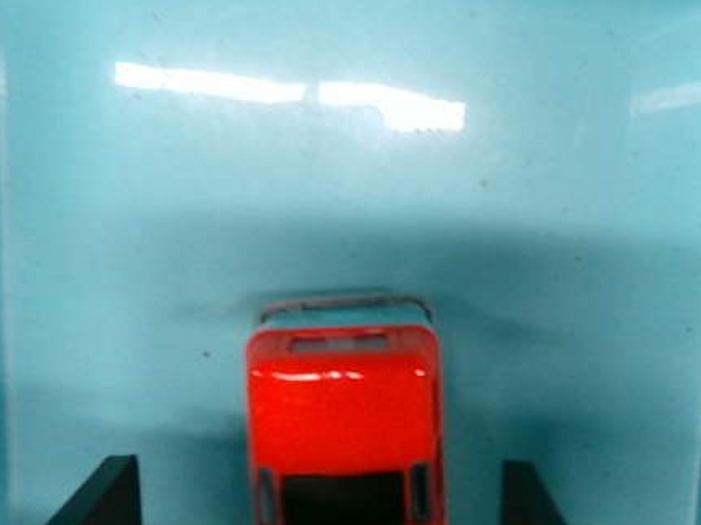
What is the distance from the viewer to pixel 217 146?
184 millimetres

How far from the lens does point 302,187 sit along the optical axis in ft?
0.606

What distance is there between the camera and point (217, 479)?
197mm

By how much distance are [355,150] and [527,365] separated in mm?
82

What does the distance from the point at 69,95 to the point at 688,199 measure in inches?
7.18

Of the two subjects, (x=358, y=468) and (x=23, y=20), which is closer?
(x=358, y=468)

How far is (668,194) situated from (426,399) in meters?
0.099

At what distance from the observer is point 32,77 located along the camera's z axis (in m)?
0.184

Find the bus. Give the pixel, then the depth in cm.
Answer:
[345, 484], 14.4 cm

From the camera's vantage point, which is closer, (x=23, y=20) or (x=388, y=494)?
(x=388, y=494)

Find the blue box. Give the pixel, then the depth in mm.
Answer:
(366,146), 183 mm

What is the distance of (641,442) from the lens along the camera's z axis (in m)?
0.191

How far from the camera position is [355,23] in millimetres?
178

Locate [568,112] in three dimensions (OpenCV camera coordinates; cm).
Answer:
(6.3, -4.3, 17.9)

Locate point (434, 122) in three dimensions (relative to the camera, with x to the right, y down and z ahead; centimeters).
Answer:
(2.4, -4.0, 18.1)

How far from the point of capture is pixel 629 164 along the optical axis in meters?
0.181

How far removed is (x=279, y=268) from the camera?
18.8cm

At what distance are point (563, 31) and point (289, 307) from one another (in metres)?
0.111
